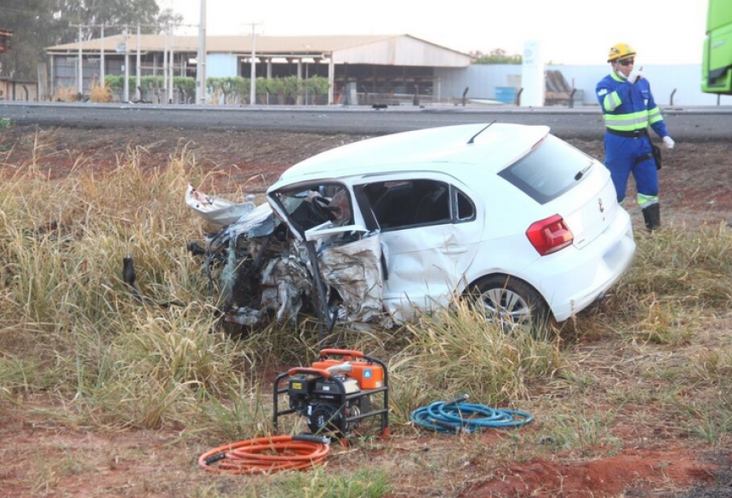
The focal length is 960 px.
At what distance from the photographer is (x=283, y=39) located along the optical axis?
231ft

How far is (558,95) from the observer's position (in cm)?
5138

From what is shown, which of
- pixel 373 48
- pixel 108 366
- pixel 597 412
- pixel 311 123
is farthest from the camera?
pixel 373 48

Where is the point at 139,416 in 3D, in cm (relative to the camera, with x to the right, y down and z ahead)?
(-144, 107, 608)

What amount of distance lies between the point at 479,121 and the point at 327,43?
47659mm

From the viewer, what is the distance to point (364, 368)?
5.52m

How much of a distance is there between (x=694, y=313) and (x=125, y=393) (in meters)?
4.42

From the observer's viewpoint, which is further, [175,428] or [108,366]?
[108,366]

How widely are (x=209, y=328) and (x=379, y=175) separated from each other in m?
1.79

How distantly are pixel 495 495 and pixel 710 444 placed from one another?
1429 millimetres

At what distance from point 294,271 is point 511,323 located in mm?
1733

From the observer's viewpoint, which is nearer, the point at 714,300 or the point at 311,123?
the point at 714,300

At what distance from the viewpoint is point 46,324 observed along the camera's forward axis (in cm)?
830

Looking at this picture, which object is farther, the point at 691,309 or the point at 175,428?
the point at 691,309

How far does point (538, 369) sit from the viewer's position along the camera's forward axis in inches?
253

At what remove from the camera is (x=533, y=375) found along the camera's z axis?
20.9 feet

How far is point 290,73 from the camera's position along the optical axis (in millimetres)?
69375

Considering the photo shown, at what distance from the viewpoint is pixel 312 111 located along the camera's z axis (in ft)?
74.4

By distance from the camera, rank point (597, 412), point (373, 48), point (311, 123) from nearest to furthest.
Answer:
1. point (597, 412)
2. point (311, 123)
3. point (373, 48)

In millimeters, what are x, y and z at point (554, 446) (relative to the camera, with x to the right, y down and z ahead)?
(987, 1033, 5000)

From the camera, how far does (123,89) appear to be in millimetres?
57812

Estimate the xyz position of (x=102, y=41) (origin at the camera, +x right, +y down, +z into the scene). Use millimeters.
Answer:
(-18162, -14318, 65875)

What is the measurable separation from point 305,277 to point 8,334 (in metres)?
2.80
